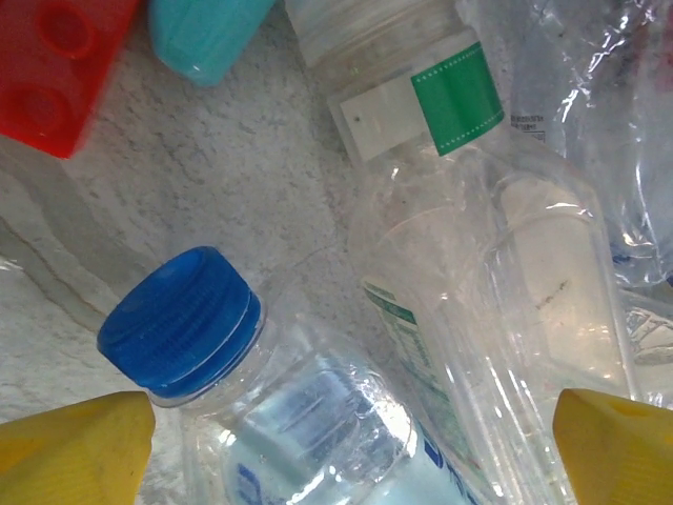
Question: Of the red block seen at <52, 64> and the spot at <299, 290>, which sits deeper in the scene? Tell me briefly.
Answer: The spot at <299, 290>, it's more distant.

Question: How far does the camera sit from the spot at <607, 87> in cm? Tell me briefly.
Answer: Estimated at 16.6 centimetres.

Question: Identify whichever of the spot at <629, 21> and the spot at <277, 237> lies farther from the camera. Tell me briefly.
Answer: That's the spot at <629, 21>.

Question: What is the depth value of the spot at <382, 327> in cm? Tell me briefly.
Answer: Looks like 15.3 centimetres.

Question: Which is the closer of the two, the spot at <165, 48> or the spot at <147, 475>? Tell me briefly.
Answer: The spot at <165, 48> is closer to the camera.

